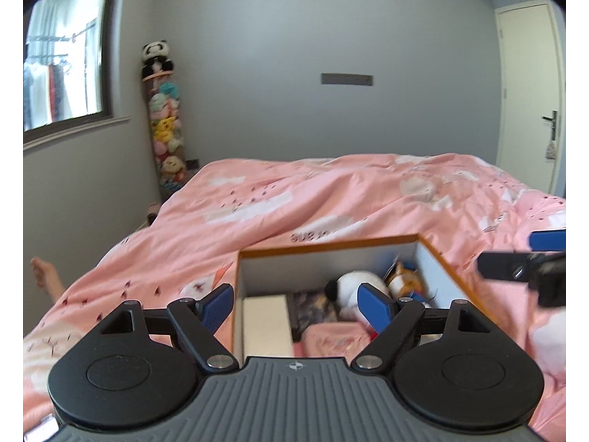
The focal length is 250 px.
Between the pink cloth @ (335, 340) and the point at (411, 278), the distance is 15.9 cm.
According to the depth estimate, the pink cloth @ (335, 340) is 30.5 cm from the camera.
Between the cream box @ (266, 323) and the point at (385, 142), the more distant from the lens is the point at (385, 142).
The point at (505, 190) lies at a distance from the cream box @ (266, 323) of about 105.9 cm.
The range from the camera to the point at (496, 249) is 49.1 cm.
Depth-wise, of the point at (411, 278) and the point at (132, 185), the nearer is the point at (411, 278).
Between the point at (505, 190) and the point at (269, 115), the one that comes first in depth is the point at (505, 190).
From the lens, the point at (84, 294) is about 32.3 cm away.
